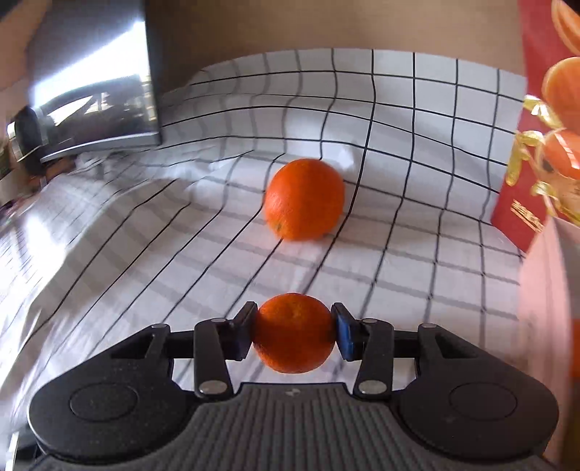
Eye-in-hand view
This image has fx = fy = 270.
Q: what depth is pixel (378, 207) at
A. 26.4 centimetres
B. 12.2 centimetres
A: A
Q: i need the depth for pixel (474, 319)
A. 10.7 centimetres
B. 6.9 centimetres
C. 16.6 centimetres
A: C
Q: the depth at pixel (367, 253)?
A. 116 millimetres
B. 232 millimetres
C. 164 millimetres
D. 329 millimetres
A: B
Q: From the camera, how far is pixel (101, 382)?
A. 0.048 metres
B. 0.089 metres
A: A
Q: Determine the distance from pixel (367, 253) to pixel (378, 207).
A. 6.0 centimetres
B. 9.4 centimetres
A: A
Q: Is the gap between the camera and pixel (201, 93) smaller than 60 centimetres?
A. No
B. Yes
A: B
